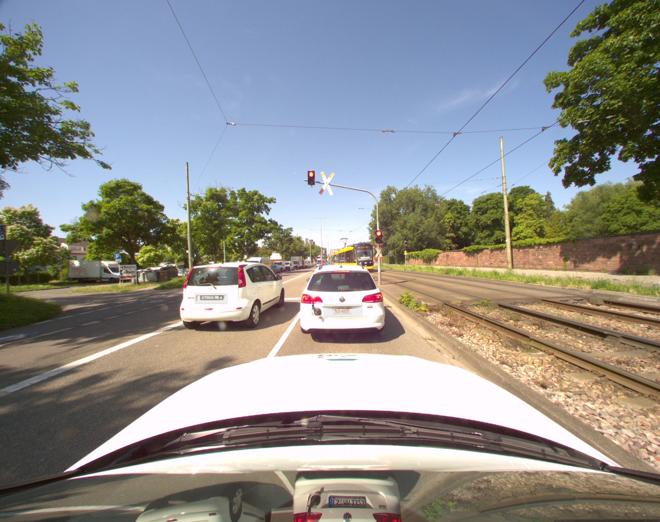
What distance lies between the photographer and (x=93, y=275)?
1339 inches

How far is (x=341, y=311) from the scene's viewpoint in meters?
4.69

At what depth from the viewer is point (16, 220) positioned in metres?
28.2

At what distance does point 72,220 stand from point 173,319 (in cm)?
2231

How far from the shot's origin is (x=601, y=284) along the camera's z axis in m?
8.42

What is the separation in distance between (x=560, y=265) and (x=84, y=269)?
52485 mm

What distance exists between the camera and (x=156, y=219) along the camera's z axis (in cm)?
2363

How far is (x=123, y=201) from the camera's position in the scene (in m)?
20.6

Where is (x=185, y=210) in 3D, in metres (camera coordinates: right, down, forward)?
(-14.75, -4.81, 24.39)

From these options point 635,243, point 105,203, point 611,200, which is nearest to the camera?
point 635,243

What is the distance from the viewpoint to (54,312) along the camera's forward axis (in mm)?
9226

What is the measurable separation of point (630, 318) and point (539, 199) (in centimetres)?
8981

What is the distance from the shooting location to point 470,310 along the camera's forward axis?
20.7 ft

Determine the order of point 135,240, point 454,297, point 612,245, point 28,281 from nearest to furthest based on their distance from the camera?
point 454,297 < point 612,245 < point 135,240 < point 28,281

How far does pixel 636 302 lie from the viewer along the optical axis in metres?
7.02

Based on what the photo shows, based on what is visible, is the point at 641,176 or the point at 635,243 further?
the point at 635,243

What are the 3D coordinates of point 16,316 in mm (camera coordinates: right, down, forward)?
(-10082, 1791, 7831)

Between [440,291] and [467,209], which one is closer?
[440,291]

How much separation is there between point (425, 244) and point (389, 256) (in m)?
8.74

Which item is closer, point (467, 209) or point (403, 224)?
point (403, 224)

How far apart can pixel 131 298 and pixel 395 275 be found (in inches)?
713

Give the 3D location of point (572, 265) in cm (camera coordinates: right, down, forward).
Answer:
(1479, 39, 1534)

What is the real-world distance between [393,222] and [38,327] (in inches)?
2114
